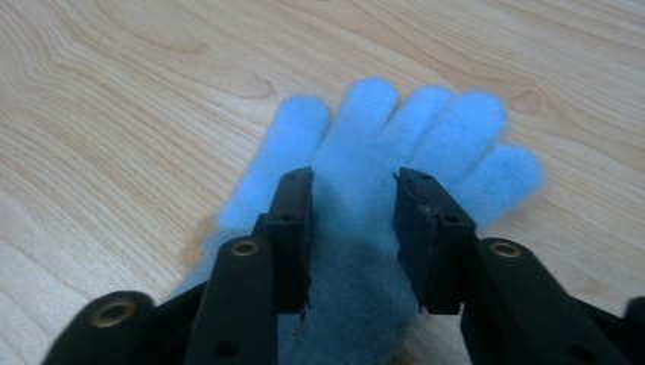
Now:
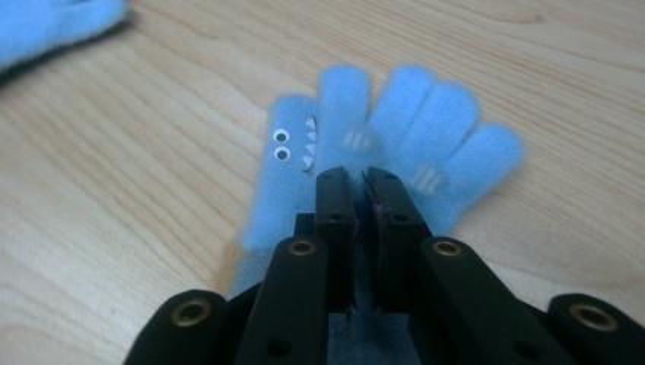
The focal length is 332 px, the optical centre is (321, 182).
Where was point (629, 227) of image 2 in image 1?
out of view
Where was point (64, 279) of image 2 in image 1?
out of view
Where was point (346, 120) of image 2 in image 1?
moved
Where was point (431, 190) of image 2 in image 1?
moved
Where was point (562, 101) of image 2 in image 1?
out of view
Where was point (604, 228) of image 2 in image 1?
out of view
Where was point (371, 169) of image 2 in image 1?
moved
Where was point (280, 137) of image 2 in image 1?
moved
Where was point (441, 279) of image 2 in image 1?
on the gripper
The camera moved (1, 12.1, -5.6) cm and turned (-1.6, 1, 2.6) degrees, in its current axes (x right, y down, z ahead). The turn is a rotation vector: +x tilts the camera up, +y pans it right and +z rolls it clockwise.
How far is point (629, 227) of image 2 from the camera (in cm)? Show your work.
Match in image 1: out of view, so can't triangulate
Depth by eye: about 11.3 cm
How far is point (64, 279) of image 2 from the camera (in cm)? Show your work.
Match in image 1: out of view, so can't triangulate
Depth by eye: about 10.8 cm
